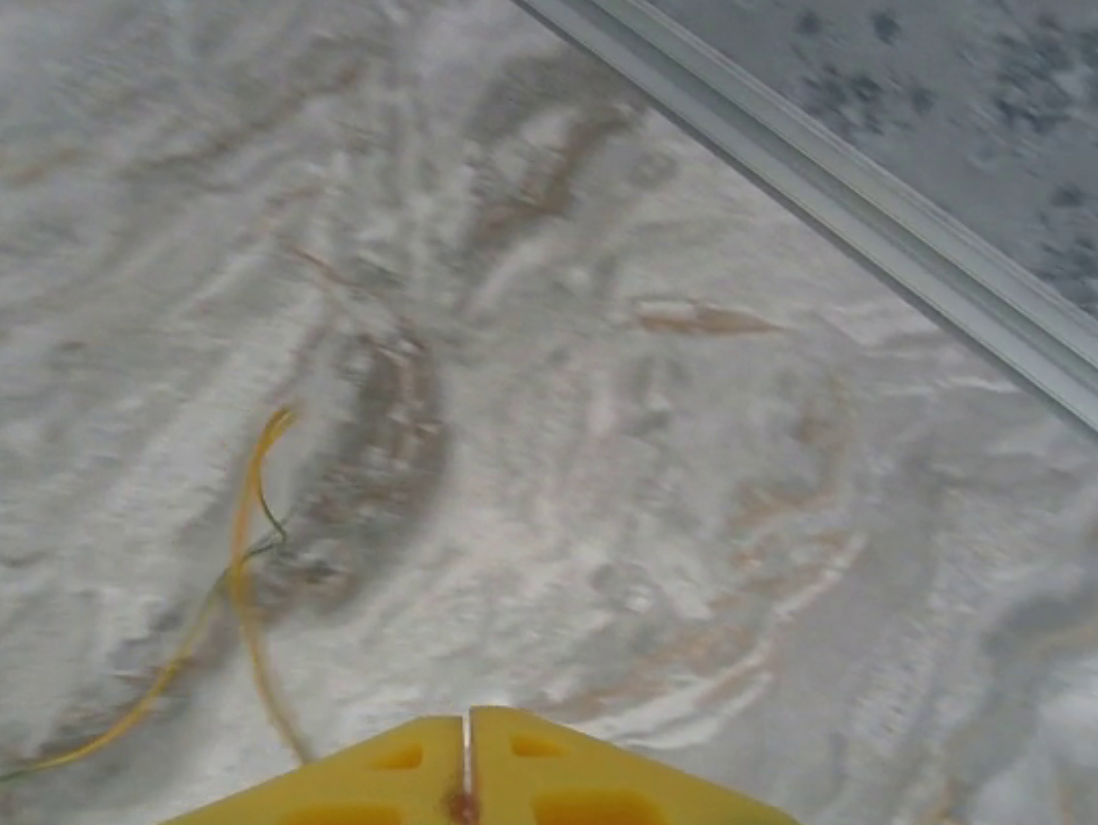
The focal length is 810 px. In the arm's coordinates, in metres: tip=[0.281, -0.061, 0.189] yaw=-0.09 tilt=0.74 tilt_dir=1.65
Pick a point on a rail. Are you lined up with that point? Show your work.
Rail: pixel (825, 177)
Spot straight below the gripper: (549, 704)
Gap right in the image ≈ 0.119 m
Gap up in the image ≈ 0.195 m
Image right, in the arm's axes = (cos(yaw), sin(yaw)) = (cos(-0.09), sin(-0.09)) = (0.996, -0.090)
Image up, in the arm's axes = (-sin(yaw), cos(yaw)) = (0.090, 0.996)
Move = gap right × image right + gap up × image up = 0.119 × (0.996, -0.090) + 0.195 × (0.090, 0.996) = (0.136, 0.184) m
Goal = tip + move = (0.281, -0.061) + (0.136, 0.184) = (0.417, 0.123) m
Distance to move = √(0.136² + 0.184²) = 0.229 m
Lined up (within 0.02 m)? 0.229 ≥ 0.02, so no
